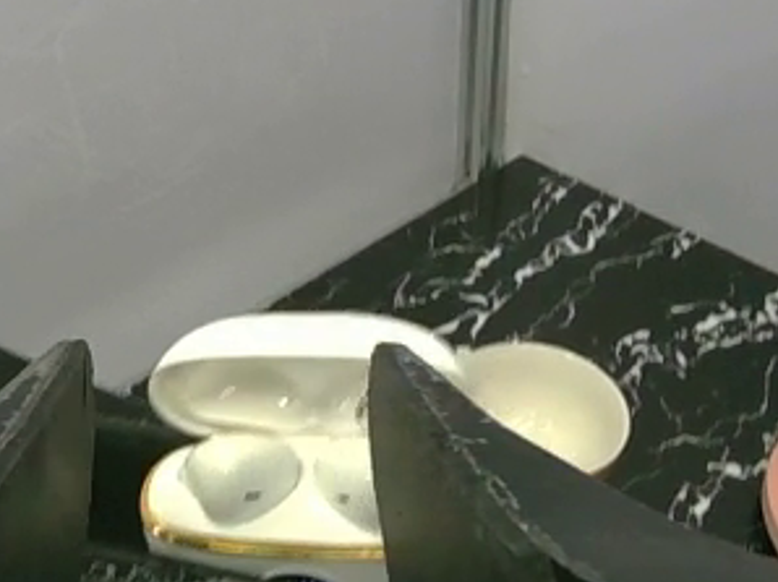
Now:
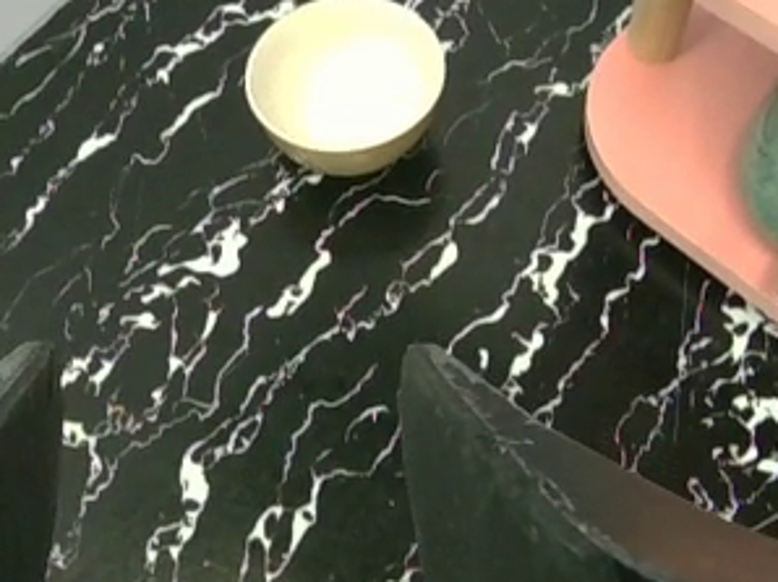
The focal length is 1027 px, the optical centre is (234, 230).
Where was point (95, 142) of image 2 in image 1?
hidden
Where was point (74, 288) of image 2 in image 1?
hidden
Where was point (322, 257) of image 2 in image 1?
out of view
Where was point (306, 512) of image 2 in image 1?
out of view
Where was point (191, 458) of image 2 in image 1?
out of view
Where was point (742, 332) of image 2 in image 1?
out of view
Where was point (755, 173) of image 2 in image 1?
out of view
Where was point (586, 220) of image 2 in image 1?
out of view
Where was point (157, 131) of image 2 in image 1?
hidden
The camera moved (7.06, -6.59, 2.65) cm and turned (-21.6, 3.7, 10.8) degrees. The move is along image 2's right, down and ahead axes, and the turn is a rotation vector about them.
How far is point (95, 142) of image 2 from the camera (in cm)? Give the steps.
In image 1: hidden, so can't triangulate
Depth ≈ 67.6 cm
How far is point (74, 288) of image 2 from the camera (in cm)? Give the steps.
In image 1: hidden, so can't triangulate
Depth ≈ 62.2 cm
